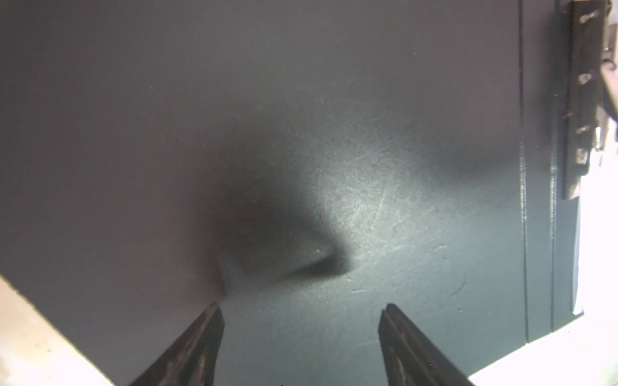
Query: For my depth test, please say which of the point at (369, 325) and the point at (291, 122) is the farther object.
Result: point at (369, 325)
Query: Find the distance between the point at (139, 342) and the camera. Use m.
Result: 0.102
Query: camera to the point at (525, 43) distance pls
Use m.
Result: 0.098
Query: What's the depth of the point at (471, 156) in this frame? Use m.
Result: 0.109
